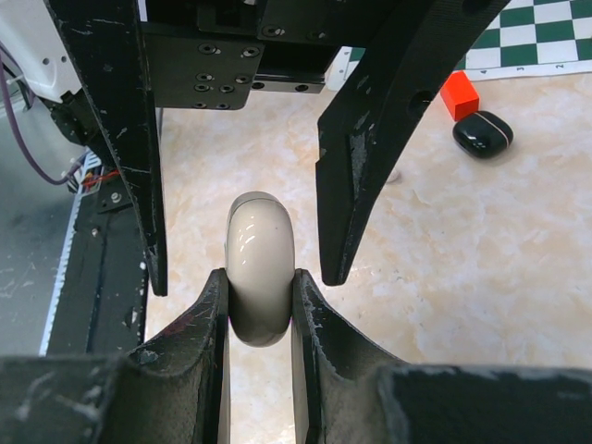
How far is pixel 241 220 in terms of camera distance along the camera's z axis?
0.127m

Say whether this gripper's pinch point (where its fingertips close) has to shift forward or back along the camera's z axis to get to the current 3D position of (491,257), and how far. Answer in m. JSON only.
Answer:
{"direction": "forward", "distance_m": 0.207}

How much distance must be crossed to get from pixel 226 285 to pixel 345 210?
0.053m

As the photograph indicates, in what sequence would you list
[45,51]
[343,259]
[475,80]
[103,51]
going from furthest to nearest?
[475,80], [45,51], [343,259], [103,51]

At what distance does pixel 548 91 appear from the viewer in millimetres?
435

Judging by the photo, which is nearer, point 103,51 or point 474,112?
point 103,51

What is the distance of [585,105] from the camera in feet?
1.352

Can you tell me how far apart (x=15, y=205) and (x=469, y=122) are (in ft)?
2.100

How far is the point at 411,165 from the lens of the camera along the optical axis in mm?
433

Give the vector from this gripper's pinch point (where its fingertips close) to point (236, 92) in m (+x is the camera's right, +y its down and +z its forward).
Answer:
(-0.013, -0.074, 0.012)

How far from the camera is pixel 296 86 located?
0.177m

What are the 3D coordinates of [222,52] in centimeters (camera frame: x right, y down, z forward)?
(-2.5, -5.8, 13.5)

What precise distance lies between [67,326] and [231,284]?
0.404 m

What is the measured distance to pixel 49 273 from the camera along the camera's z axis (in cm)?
49.2

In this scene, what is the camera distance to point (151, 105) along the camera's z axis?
0.371 feet

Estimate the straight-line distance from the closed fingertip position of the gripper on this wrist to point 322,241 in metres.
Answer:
0.034

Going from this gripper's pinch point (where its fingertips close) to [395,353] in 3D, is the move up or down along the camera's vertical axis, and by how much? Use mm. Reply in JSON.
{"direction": "down", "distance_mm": 88}

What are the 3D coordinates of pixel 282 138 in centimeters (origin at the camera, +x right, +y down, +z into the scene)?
(-1.8, -10.7, 51.2)

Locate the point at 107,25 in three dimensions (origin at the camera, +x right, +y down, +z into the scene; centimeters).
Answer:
(-4.5, -4.7, 9.3)

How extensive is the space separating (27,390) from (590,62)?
1.832 feet

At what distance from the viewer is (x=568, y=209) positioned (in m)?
0.359

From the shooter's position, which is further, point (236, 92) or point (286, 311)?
point (236, 92)

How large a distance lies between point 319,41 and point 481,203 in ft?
1.006

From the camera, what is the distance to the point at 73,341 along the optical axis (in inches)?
16.68

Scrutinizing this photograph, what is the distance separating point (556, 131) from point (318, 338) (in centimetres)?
42.4

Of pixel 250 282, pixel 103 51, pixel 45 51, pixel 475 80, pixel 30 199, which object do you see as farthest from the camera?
pixel 30 199

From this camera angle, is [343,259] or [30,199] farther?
[30,199]
